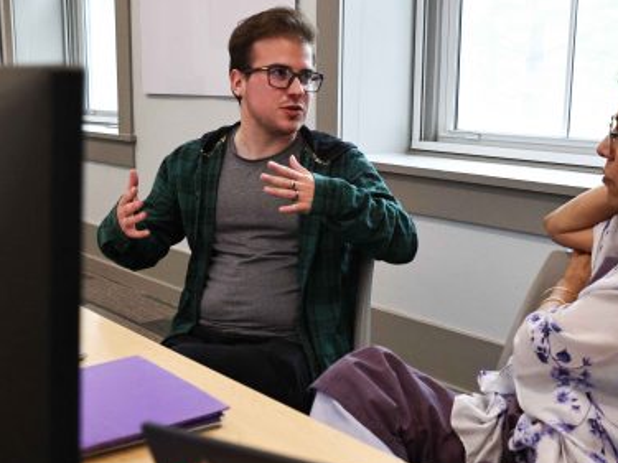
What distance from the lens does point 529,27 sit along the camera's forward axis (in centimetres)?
279

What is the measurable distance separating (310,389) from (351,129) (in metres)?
1.77

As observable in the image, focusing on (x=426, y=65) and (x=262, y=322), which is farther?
(x=426, y=65)

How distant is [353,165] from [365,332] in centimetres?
37

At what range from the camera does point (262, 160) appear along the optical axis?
1.90 metres

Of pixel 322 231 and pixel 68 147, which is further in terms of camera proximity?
pixel 322 231

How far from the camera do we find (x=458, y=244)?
8.90 ft

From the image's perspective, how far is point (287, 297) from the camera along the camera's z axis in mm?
1832

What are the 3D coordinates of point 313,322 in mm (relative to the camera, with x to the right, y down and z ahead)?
(11, 197, 1784)

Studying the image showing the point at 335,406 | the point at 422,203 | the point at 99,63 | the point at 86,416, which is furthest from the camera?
the point at 99,63

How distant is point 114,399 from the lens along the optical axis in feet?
3.68

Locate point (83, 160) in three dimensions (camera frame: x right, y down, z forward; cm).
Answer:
(-11, -3, 40)

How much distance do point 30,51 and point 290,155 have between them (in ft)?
12.7

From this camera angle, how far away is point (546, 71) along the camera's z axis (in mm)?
2761

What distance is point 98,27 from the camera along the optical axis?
16.6ft

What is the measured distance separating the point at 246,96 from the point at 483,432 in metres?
0.96

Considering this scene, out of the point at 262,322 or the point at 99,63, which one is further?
the point at 99,63

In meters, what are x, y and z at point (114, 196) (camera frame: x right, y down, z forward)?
(-1.09, -0.19, 4.63)

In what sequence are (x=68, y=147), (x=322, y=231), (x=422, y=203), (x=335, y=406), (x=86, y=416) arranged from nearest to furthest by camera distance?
(x=68, y=147)
(x=86, y=416)
(x=335, y=406)
(x=322, y=231)
(x=422, y=203)

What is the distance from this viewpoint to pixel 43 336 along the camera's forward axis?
40cm

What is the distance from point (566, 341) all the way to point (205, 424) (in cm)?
54

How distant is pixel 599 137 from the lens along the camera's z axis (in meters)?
2.64

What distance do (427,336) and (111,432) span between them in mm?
1934
